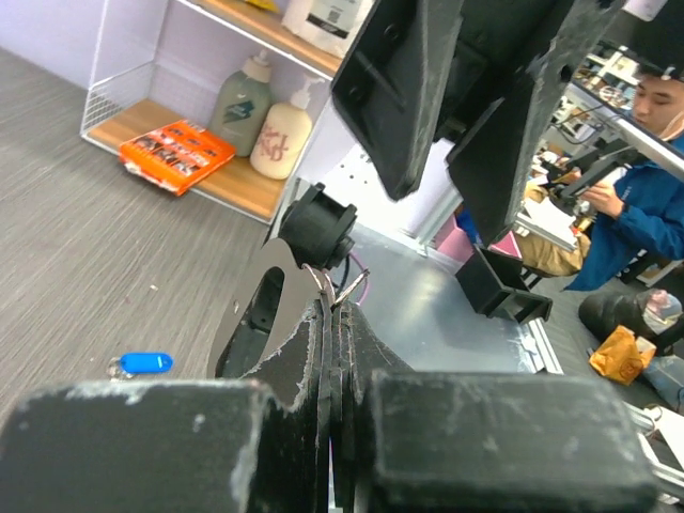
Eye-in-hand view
[request] What's the distance from my viewpoint to the point at x=31, y=61? Roughly is fine.
[reply] 68 cm
[request] If I'm looking through this camera, how far away is the orange packet @ x=176, y=157? Roughly is fine.
[reply] 62 cm
[request] Which object lies further away from the lens, the single blue key @ x=144, y=364 or the point at x=420, y=84?
[reply] the single blue key @ x=144, y=364
